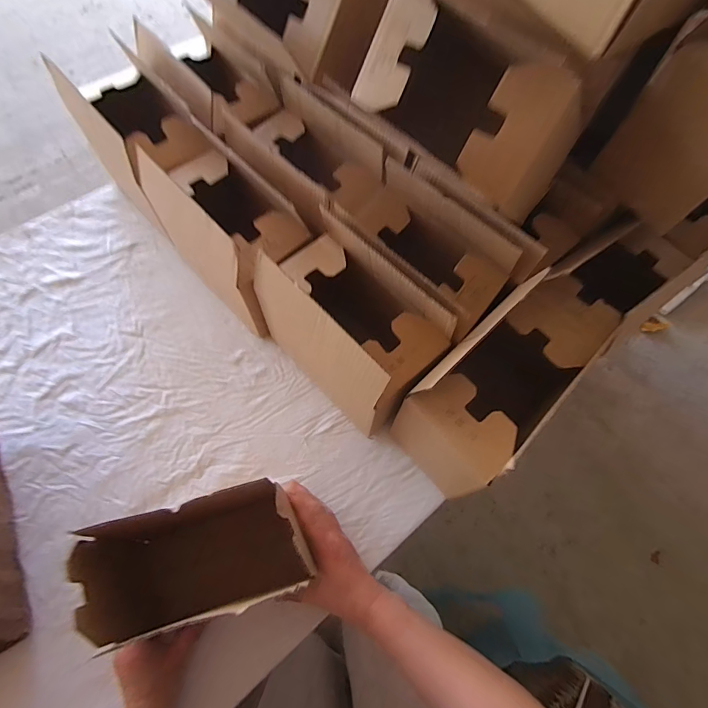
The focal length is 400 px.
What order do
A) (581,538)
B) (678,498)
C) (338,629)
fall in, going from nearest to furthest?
(338,629) < (581,538) < (678,498)

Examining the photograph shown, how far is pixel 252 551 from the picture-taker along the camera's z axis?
1.620 feet

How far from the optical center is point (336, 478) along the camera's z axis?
23.04 inches

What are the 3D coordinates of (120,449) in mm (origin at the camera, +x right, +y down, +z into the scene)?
(-338, 138, 583)

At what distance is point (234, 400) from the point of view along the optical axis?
624 millimetres

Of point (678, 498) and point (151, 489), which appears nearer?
point (151, 489)

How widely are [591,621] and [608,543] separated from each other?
212 millimetres

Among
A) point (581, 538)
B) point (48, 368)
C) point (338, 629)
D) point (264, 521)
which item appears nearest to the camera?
point (264, 521)

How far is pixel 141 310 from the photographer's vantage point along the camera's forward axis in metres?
0.685

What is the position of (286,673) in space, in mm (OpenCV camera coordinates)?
(-112, 526, 663)

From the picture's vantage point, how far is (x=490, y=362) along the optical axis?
2.094 feet

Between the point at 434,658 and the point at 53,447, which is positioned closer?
the point at 434,658

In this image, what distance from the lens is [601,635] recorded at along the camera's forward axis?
42.35 inches

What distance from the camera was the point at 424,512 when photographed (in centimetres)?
55.0

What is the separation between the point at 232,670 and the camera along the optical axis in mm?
458

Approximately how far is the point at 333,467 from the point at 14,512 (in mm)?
440

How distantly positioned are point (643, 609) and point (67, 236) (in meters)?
1.651

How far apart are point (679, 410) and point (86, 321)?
68.28 inches

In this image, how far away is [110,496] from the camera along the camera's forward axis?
560 mm

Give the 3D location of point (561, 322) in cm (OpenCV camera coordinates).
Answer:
(26.7, -4.1, 51.7)

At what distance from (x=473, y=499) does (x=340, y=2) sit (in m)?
1.211

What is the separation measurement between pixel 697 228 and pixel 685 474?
3.632 ft

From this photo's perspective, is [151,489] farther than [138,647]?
Yes
